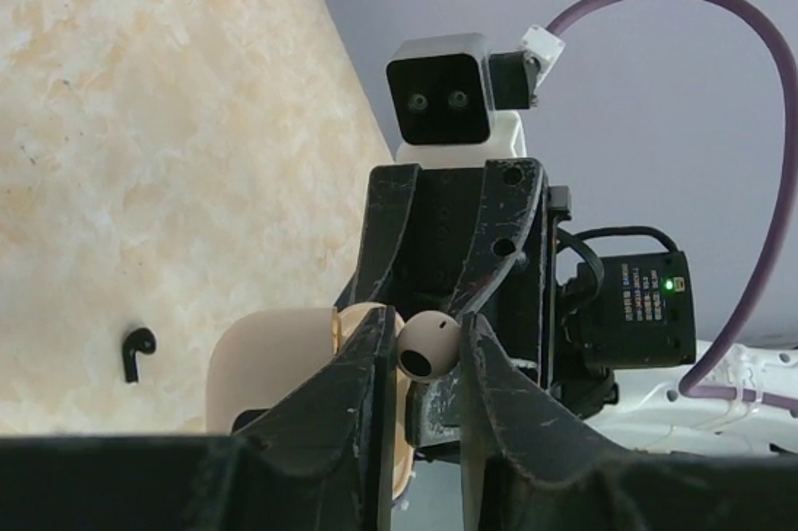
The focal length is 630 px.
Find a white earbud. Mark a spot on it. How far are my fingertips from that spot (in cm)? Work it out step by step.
Where the fingertips would meet: at (424, 330), depth ≈ 14.9 cm
White earbud: at (429, 339), depth ≈ 14.3 cm
Forward = object depth - fingertip depth = 14.3 - 14.9 = -0.6 cm
Right of the fingertips ≈ 0.1 cm
Down from the fingertips ≈ 0.1 cm
Straight-line distance = √(forward² + right² + down²) = √((-0.6)² + 0.1² + 0.1²) = 0.6 cm
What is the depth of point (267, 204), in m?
0.488
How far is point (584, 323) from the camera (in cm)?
30.4
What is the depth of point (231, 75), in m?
0.473
